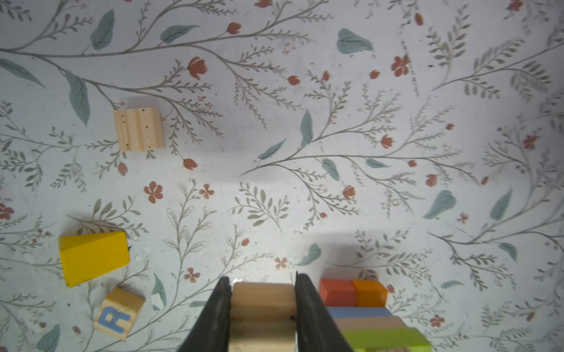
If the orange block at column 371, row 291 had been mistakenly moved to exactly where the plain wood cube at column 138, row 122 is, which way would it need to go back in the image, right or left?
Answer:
Right
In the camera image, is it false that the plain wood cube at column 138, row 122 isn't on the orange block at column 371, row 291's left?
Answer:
Yes
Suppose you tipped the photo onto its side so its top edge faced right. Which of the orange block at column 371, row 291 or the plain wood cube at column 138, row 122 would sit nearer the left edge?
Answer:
The orange block
